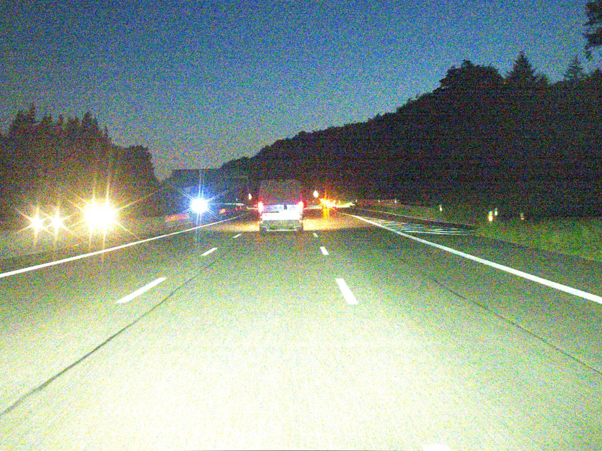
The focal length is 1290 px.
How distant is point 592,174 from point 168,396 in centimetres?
6930

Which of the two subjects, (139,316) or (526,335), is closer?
(526,335)

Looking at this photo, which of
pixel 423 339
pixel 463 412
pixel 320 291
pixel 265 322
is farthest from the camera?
pixel 320 291

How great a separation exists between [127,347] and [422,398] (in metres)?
4.56

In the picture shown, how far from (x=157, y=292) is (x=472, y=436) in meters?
14.1

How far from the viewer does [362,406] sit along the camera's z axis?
394 inches

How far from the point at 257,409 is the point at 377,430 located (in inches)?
49.2

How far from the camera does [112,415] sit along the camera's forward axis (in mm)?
9436

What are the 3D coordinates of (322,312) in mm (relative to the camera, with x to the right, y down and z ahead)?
(307, 1235, 18385)

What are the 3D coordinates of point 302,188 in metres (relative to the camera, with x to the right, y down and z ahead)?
(0.07, -1.61, 56.68)

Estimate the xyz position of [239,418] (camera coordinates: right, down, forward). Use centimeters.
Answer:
(-45, 140, 937)

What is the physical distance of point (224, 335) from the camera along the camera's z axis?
15224mm

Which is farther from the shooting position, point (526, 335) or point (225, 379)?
point (526, 335)

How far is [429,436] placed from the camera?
8.78 metres

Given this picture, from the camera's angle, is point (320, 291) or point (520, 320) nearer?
point (520, 320)

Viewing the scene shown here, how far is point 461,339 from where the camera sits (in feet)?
48.9

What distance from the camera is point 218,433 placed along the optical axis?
8783mm

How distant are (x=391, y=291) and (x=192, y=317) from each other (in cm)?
584

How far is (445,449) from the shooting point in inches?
325

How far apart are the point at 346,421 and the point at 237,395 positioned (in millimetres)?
1484

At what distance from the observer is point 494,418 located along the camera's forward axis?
9.46 m

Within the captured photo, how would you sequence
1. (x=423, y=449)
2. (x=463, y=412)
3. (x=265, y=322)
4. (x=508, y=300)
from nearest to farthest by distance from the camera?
(x=423, y=449)
(x=463, y=412)
(x=265, y=322)
(x=508, y=300)

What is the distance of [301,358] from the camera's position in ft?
43.0
